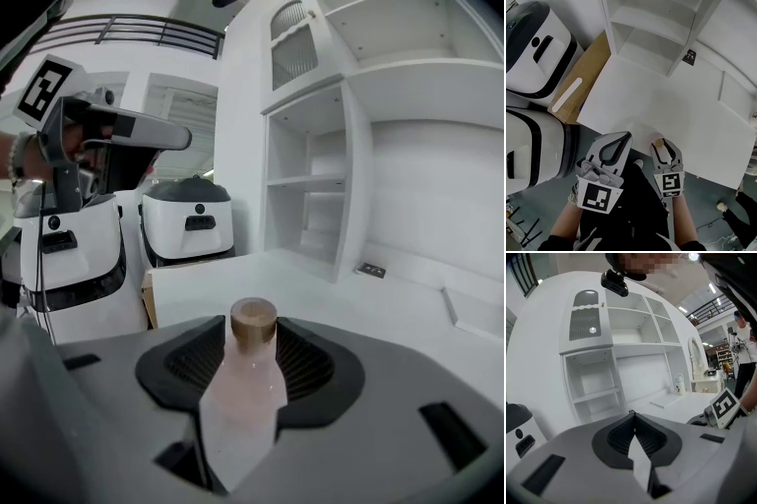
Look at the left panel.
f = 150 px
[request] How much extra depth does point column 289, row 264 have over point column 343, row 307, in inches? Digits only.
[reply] 7.6
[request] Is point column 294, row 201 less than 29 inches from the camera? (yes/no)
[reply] Yes
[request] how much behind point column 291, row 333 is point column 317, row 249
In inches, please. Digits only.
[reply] 19.2
